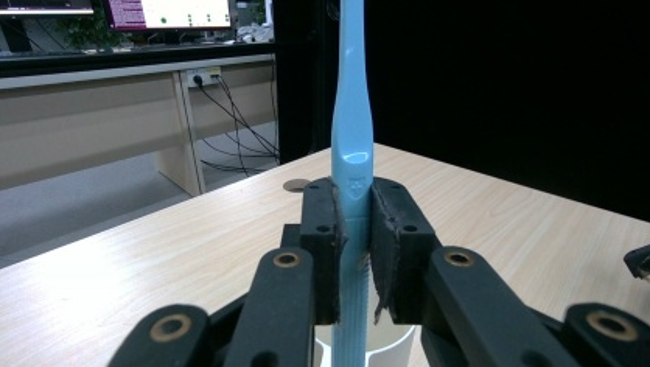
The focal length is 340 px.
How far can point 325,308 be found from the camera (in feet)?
0.245

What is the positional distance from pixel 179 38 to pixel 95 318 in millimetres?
1753

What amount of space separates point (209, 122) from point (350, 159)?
1.724 metres

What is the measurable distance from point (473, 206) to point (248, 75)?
151.0 centimetres

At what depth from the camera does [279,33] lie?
136.9 cm

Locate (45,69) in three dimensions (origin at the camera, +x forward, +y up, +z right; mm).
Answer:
(840, 287, -700)

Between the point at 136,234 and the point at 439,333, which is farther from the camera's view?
the point at 136,234

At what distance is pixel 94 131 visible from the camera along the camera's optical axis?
1.340 meters

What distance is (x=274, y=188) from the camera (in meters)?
0.538

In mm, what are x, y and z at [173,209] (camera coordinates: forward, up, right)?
(482, -37, -217)

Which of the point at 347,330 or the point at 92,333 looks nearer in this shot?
the point at 347,330

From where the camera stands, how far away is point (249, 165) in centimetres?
202.5

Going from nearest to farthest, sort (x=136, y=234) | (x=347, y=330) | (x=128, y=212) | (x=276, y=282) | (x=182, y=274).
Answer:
1. (x=276, y=282)
2. (x=347, y=330)
3. (x=182, y=274)
4. (x=136, y=234)
5. (x=128, y=212)

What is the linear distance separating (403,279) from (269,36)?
2.078 meters

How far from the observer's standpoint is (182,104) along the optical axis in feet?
5.055

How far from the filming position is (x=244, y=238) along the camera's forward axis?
418mm

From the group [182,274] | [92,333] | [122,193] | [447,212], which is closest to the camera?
[92,333]

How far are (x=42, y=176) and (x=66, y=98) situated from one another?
312 millimetres

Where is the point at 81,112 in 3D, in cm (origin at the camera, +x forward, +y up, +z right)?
(128.7, 27.2, -93.6)

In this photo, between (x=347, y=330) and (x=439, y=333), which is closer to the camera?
(x=439, y=333)

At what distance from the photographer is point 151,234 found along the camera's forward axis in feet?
1.401

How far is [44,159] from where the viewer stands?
1.258 m

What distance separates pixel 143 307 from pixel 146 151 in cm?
137.6
